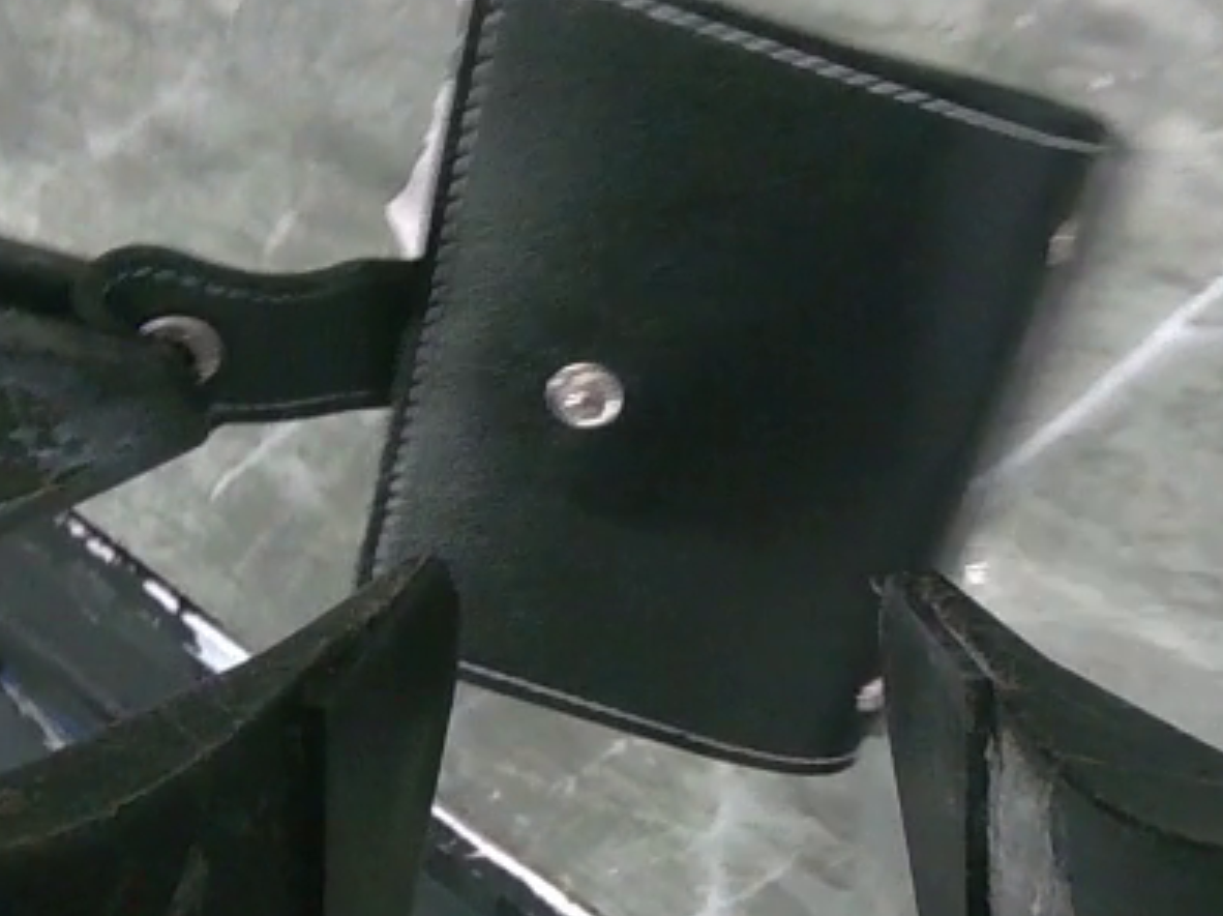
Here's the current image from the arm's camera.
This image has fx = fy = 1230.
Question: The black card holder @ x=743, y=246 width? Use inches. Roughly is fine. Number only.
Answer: 3

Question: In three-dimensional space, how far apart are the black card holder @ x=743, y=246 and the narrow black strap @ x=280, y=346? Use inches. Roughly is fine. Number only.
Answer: 2

